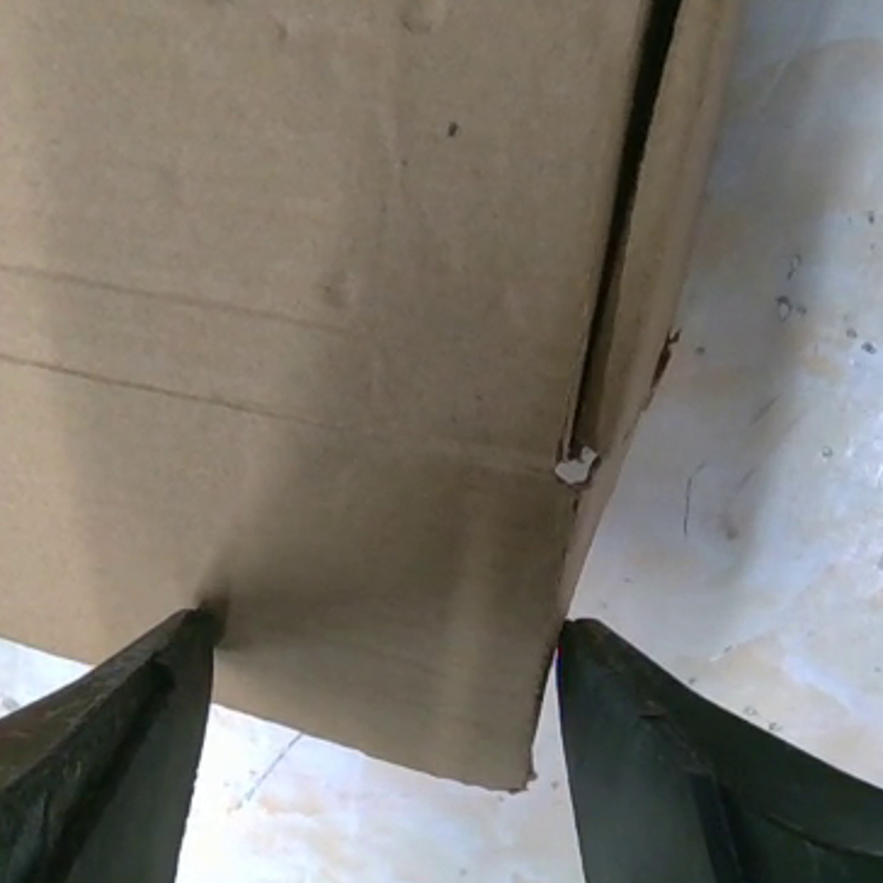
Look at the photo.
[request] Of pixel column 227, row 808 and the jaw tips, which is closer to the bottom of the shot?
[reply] Pixel column 227, row 808.
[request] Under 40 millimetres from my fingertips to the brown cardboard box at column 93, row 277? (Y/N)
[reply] N.
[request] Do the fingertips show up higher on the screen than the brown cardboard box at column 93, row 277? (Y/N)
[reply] N.
